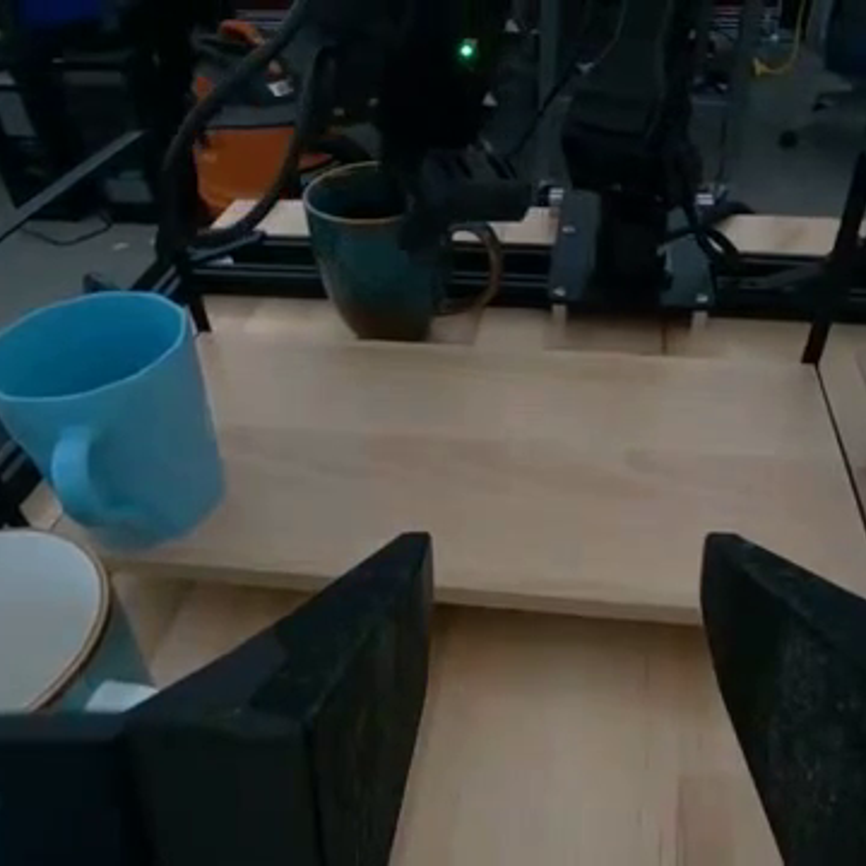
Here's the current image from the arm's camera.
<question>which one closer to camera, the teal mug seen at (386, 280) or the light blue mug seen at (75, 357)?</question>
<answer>light blue mug</answer>
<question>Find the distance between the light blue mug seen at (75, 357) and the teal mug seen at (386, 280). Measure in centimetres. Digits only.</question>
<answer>21.1</answer>
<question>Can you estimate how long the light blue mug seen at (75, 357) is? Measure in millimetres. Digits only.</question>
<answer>120</answer>
